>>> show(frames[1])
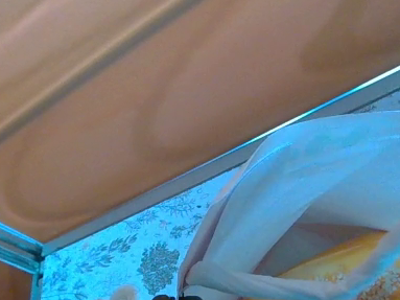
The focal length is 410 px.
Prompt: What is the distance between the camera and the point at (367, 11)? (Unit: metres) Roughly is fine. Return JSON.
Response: {"value_m": 0.41}

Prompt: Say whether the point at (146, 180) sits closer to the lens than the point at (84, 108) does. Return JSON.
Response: {"value": false}

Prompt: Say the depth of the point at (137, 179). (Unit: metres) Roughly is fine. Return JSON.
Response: {"value_m": 0.55}

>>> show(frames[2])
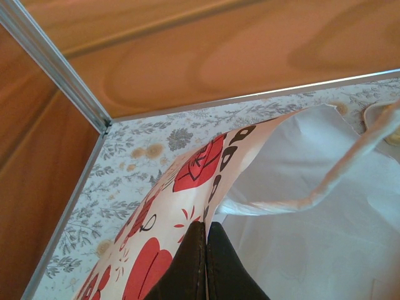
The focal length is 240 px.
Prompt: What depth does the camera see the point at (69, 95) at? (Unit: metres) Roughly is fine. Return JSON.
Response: {"value_m": 0.59}

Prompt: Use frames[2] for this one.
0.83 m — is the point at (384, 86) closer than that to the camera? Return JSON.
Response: {"value": true}

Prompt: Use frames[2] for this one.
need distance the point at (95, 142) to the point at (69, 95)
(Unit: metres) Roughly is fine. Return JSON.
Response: {"value_m": 0.14}

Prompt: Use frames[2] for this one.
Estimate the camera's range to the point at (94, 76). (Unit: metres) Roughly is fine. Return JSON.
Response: {"value_m": 0.58}

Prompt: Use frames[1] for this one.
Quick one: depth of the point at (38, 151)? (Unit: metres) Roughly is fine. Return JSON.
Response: {"value_m": 0.49}

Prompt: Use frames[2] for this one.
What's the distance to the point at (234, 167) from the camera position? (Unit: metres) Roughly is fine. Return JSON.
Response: {"value_m": 0.12}

